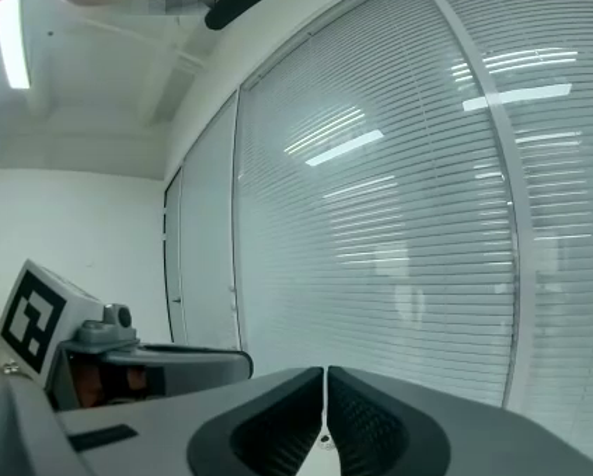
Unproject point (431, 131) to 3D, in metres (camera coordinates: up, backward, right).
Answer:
(0.276, -0.439, 0.319)

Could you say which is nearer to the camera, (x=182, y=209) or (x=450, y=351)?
(x=450, y=351)

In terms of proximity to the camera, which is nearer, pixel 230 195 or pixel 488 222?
pixel 488 222

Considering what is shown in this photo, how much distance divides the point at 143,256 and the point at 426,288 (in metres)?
3.08

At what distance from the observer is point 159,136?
2865 millimetres

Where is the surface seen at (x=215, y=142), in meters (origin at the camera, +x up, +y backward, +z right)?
(0.658, -1.418, -0.566)

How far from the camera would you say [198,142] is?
1748 mm

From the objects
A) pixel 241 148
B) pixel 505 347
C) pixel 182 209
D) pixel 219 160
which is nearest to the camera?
pixel 505 347

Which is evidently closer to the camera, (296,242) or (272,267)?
(296,242)

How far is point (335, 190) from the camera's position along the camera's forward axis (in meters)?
0.65

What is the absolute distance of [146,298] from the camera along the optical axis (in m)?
2.42

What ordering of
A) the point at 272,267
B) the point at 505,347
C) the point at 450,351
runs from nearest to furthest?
1. the point at 505,347
2. the point at 450,351
3. the point at 272,267

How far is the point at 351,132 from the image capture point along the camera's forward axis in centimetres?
61.9

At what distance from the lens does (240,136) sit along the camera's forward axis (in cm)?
115.5

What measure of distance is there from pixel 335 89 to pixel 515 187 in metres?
0.64

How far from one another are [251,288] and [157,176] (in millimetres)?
2765

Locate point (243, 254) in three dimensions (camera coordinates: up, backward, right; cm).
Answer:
(-7.8, -102.3, -25.7)

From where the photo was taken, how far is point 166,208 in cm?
268.1

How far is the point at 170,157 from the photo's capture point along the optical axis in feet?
8.50

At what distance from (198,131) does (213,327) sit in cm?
159.2

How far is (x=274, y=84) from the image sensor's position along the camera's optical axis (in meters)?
0.98

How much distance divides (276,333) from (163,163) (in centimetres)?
311.4

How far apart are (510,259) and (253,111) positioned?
1.25m
